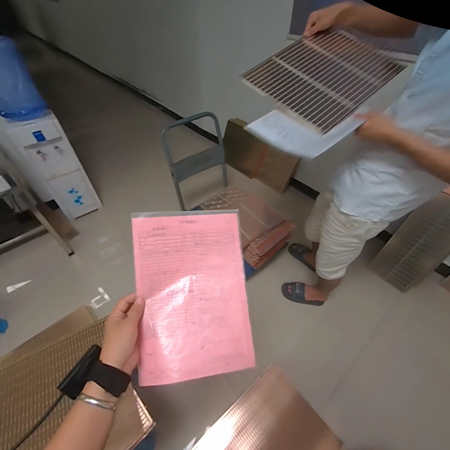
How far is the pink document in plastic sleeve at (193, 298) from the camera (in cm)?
44.9
